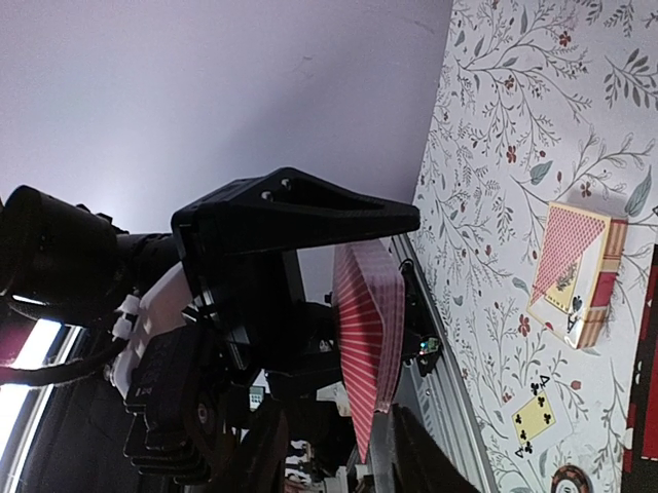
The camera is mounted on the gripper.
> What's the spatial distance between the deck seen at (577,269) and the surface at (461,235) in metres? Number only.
0.223
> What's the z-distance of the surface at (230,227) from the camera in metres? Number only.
0.133
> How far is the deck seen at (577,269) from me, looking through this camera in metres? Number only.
0.194
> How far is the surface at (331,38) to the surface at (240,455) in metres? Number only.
0.565
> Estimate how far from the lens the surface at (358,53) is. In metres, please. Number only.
0.508
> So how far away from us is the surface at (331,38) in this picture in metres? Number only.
0.490
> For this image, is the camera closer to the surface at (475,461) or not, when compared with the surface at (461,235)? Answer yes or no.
yes
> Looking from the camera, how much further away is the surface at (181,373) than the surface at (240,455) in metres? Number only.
0.030
